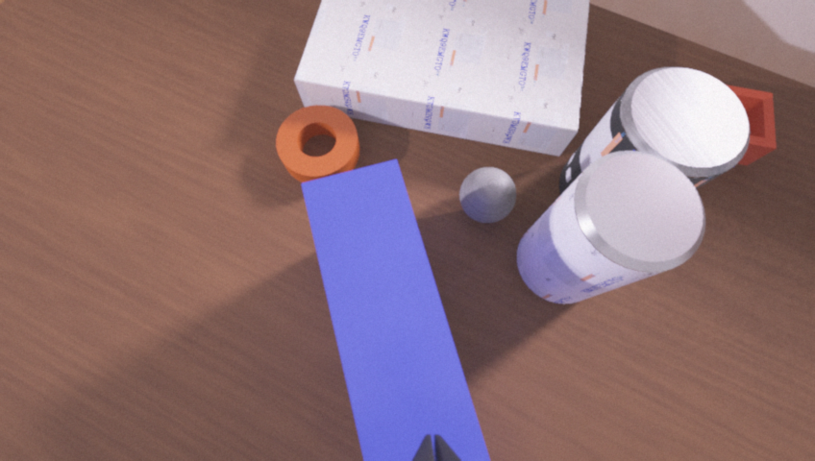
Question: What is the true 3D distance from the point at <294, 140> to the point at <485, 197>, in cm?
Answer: 16.0

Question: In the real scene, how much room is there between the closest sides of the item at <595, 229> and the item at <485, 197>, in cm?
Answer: 1.9

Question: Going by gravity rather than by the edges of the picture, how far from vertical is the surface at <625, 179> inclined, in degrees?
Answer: 90

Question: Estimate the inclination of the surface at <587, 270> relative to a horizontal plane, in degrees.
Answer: 90

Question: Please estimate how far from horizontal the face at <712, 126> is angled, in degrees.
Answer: 0

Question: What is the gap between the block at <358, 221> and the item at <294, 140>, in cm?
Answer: 4.8

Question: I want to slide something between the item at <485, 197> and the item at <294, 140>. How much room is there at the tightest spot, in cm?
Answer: 9.0

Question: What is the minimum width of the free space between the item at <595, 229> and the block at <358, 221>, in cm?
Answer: 7.8

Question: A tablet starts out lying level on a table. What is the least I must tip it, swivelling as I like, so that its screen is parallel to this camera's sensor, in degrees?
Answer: 18

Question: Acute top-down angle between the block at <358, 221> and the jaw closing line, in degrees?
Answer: 74

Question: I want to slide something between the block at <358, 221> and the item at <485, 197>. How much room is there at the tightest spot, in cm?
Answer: 4.9

